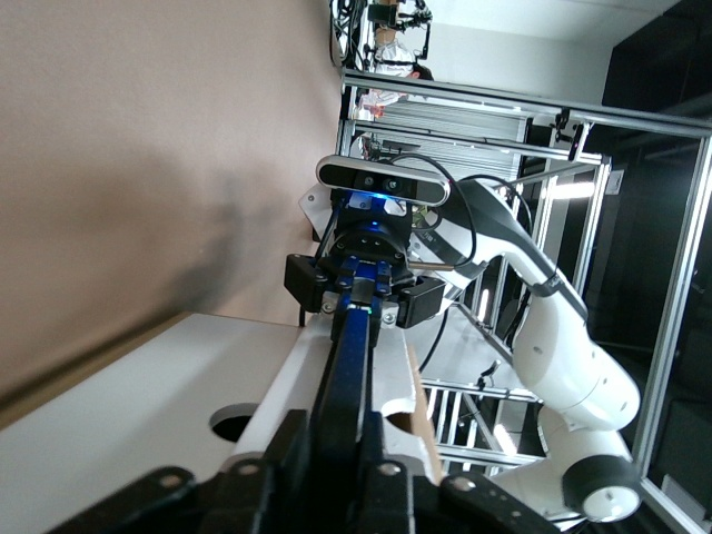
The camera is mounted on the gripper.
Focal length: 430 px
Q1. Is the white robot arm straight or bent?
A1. The white robot arm is bent.

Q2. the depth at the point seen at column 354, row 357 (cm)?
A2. 17.5

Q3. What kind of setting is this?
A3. It is an indoor robotics workspace with metal framing.

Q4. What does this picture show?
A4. A white robot arm with dark grey joints is seen beside a black gripper mechanism and a silver camera, with a white panel, a plain wall and a metal frame around them.

